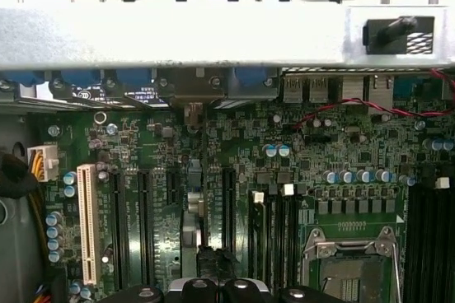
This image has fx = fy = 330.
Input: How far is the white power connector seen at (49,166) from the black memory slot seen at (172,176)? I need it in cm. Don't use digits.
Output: Eight centimetres.
